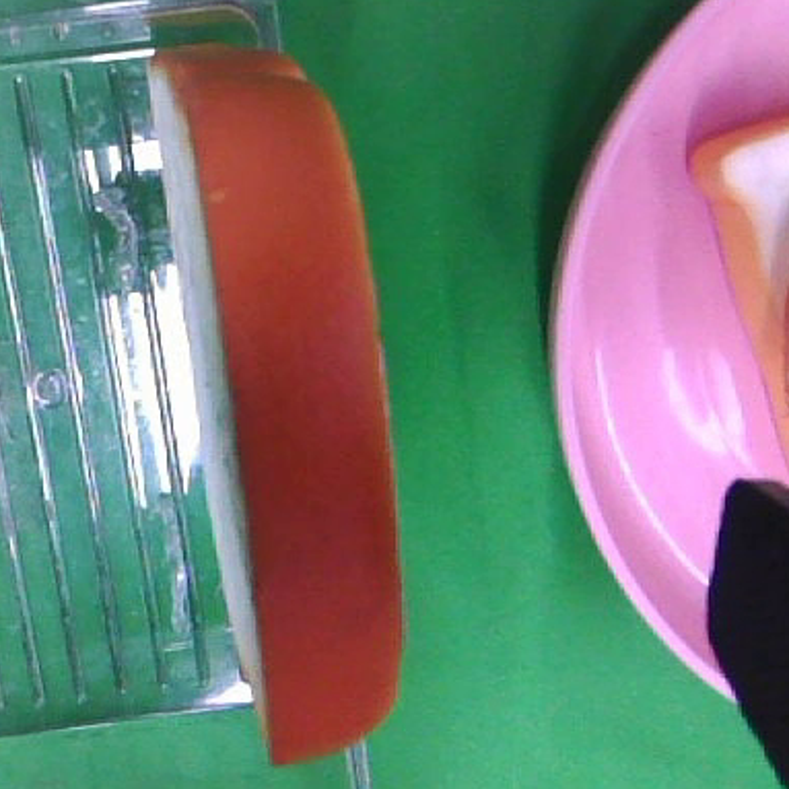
Relative to my gripper, is the plate at (666,419) on the left or the right?
A) left
B) right
Answer:
B
Project the fingertip-to-plate at (666,419) vector onto the approach axis: how long is it?
A) 12.2 centimeters
B) 24.9 centimeters
Answer:
A
